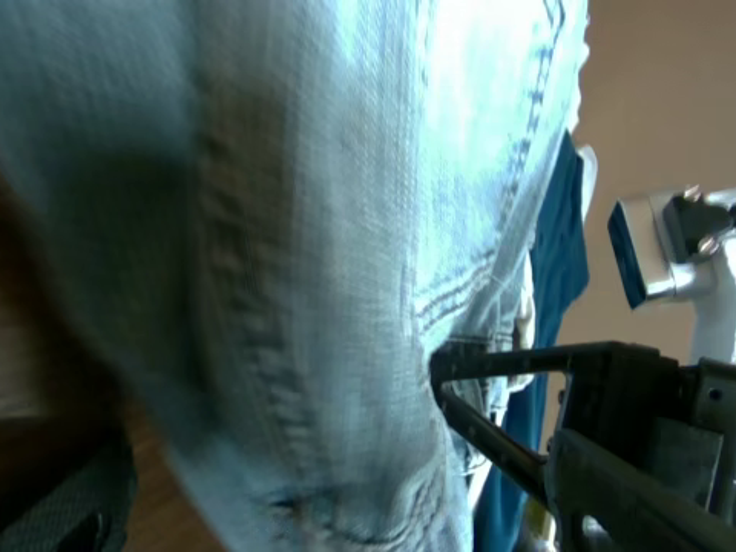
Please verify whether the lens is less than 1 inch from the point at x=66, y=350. no
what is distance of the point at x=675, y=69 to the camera roughly 28.7 inches
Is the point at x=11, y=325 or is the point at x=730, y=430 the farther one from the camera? the point at x=730, y=430
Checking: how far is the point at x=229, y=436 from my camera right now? roughly 3.8 inches
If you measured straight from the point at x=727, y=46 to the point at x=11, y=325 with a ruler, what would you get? roughly 35.3 inches
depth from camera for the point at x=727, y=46 roughly 27.8 inches
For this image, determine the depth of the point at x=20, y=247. roughly 3.0 inches
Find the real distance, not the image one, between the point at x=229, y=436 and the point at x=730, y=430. roughly 5.5 inches
